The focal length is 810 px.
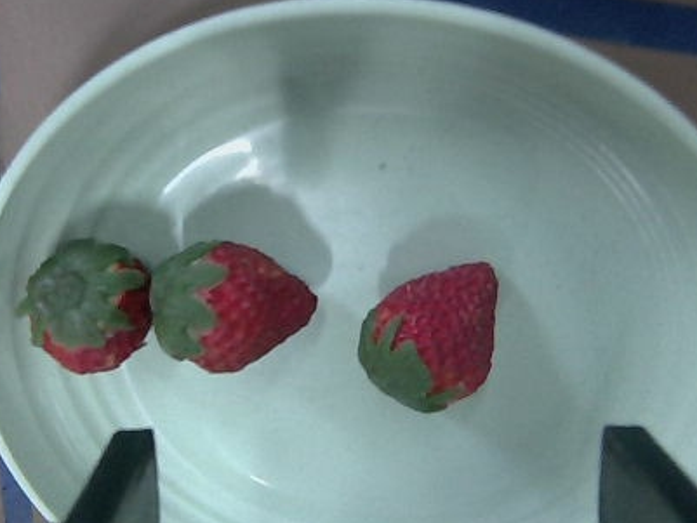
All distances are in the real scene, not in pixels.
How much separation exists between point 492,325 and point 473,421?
40 millimetres

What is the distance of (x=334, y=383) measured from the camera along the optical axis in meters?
0.224

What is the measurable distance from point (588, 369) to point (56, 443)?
14.6cm

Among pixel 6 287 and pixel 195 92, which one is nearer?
pixel 195 92

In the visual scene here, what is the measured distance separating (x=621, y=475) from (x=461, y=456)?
0.294 ft

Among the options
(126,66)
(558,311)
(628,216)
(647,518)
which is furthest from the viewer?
(558,311)

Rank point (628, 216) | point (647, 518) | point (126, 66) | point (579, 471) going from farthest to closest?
point (579, 471) → point (628, 216) → point (126, 66) → point (647, 518)

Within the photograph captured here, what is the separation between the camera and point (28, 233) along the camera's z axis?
0.622 feet

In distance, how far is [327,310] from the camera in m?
0.212

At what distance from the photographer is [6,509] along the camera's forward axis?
0.881 ft

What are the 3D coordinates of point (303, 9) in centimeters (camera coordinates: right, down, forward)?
(-0.8, -4.7, 15.2)

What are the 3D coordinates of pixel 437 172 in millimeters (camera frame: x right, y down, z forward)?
(20, -21, 189)

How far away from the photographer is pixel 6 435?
0.214m

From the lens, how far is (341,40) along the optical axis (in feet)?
0.527

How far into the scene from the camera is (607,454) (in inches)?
6.06

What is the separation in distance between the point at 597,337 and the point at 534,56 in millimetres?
84

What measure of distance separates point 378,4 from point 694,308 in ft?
0.345

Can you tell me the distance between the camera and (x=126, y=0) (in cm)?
17.8

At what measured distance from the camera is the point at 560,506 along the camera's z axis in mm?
236

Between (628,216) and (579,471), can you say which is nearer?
(628,216)

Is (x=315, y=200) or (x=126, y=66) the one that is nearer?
(x=126, y=66)

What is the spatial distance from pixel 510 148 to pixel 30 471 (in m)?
0.154

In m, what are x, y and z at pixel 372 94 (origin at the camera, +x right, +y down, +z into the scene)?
(0.005, -0.036, 0.176)
